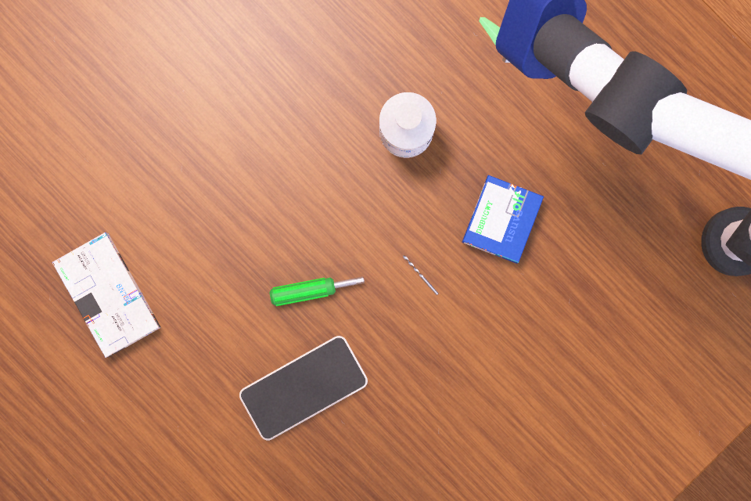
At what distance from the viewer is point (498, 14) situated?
76.54 inches

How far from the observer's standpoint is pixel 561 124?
76.31 inches

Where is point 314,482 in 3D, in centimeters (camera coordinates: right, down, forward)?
(-7.3, 27.9, 192.1)

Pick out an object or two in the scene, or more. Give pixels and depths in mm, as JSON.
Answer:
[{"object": "box", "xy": [106, 294], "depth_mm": 1906}, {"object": "phone", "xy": [303, 387], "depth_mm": 1918}]

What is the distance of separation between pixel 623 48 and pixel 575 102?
8.7cm

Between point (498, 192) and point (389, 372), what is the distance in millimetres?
253

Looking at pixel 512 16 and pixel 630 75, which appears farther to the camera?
pixel 512 16

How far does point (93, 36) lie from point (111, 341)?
0.373 metres

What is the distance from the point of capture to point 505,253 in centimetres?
190.6

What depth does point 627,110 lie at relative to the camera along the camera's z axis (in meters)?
1.391

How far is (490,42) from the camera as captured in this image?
6.374ft

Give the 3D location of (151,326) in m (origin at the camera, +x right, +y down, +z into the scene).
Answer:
(-0.267, 0.091, 1.904)

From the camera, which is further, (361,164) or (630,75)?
(361,164)

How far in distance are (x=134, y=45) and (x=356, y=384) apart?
1.616 feet

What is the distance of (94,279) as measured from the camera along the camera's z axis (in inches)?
75.05

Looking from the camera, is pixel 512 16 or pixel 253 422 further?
pixel 253 422

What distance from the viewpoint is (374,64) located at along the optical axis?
1942mm

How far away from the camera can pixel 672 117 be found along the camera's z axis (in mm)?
1391
